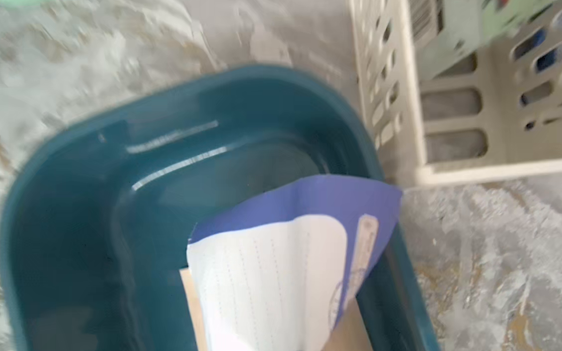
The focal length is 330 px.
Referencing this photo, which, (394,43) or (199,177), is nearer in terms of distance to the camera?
(394,43)

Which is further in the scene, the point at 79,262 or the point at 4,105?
the point at 4,105

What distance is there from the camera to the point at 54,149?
15.2 cm

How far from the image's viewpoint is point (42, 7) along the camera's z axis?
23.2cm

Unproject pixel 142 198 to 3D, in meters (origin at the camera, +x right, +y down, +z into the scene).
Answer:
(-0.082, 0.013, 0.207)

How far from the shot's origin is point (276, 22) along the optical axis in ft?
0.703

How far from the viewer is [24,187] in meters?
0.151

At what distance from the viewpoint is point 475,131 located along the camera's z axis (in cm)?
19.7

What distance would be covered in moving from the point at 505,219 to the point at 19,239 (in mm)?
252

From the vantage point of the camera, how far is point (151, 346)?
19.8cm

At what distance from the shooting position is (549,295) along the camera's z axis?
18.6cm

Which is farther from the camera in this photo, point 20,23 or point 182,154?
point 20,23

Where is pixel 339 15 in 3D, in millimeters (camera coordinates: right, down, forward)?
(38, -95, 210)

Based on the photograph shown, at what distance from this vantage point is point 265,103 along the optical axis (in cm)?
16.8

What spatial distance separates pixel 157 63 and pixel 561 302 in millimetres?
284

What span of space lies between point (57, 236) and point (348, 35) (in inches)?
7.48

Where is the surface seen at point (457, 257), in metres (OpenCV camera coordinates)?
(0.107, 0.047, 0.192)

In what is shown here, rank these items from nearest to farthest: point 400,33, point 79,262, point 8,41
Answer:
point 400,33
point 79,262
point 8,41

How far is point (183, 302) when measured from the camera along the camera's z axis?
0.200 m

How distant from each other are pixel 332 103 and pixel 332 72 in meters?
0.078

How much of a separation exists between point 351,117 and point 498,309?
15.0 cm

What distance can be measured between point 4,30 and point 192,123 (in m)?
0.160

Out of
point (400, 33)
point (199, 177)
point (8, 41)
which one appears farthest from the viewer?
point (8, 41)
